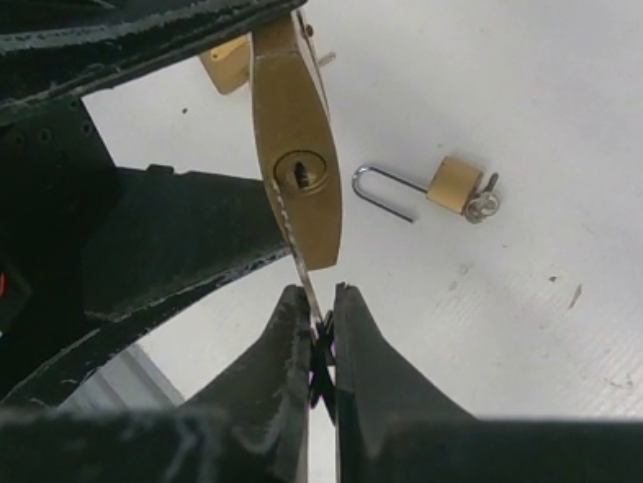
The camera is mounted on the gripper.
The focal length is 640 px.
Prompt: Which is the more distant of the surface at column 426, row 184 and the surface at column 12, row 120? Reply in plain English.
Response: When the surface at column 426, row 184 and the surface at column 12, row 120 are compared by camera distance, the farther is the surface at column 426, row 184.

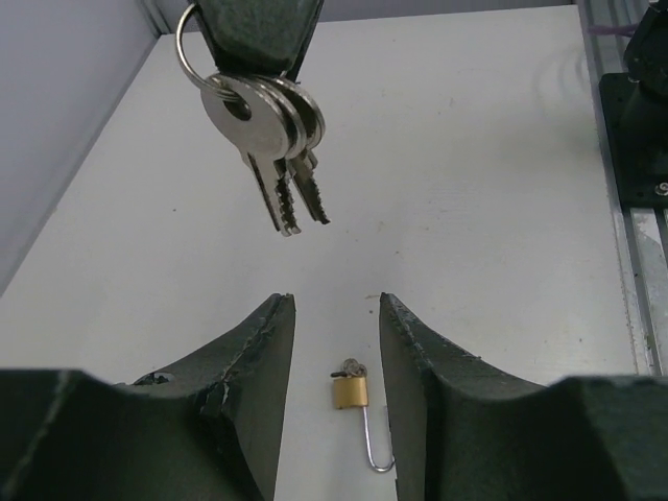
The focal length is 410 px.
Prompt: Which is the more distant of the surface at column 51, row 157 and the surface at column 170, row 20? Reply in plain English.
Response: When the surface at column 51, row 157 and the surface at column 170, row 20 are compared by camera distance, the farther is the surface at column 170, row 20.

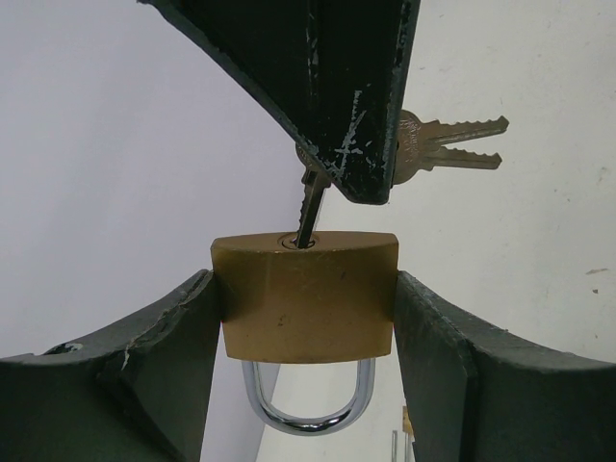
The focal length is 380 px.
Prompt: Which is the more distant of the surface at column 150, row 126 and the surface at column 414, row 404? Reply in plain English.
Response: When the surface at column 150, row 126 and the surface at column 414, row 404 are compared by camera distance, the farther is the surface at column 150, row 126.

